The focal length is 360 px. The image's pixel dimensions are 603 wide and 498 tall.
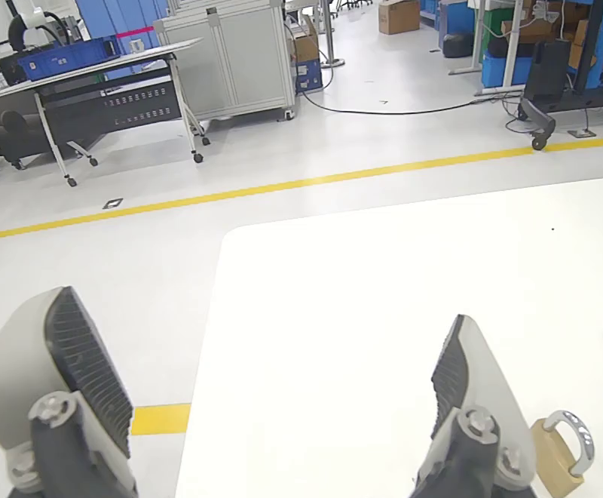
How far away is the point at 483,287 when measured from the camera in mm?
381

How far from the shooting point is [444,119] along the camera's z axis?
2.64 metres

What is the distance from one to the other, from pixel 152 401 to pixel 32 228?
184.7 cm

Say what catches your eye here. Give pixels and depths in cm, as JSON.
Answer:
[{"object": "padlock", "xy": [555, 467], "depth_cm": 21.6}]

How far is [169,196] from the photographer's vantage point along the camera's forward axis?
233.1cm

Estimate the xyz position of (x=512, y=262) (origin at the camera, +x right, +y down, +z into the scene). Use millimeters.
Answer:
(231, 15, 404)

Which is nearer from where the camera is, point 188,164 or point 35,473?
point 35,473

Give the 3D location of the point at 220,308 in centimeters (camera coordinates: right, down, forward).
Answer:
(-9.2, 6.8, 40.3)

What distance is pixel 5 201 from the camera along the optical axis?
9.028 ft

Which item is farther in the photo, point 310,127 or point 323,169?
point 310,127

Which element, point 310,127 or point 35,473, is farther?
point 310,127

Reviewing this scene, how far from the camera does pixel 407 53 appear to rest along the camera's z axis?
427.7cm

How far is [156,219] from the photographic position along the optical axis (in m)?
2.08

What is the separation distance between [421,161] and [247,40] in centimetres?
162.9

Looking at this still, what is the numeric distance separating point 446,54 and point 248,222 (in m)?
3.29

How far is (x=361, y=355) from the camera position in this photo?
0.33 metres

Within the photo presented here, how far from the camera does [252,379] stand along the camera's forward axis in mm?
324

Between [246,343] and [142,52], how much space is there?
2.71m
